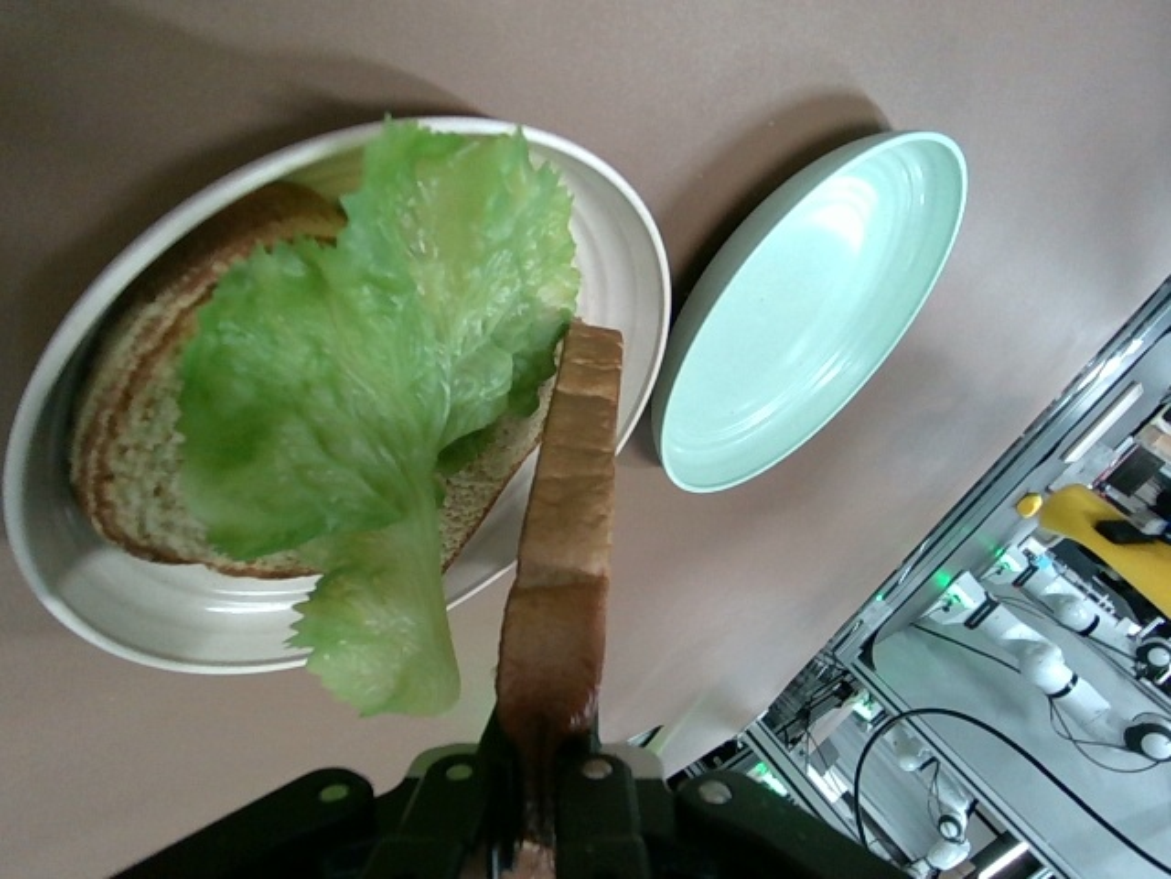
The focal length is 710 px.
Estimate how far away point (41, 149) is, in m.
0.135
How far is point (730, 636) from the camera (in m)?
0.793
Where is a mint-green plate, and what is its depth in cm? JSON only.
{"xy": [815, 288], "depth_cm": 35.6}
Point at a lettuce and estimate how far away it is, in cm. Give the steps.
Location: (352, 367)
Endpoints: (188, 345), (485, 436)
Size in the image = √((485 − 188)² + (436 − 345)²) = 311 px
Physical size ≈ 6.7 cm
Distance = focal length × physical size ÷ size in the image = 710 × 6.7 ÷ 311 = 15.3 cm
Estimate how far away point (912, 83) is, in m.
0.299
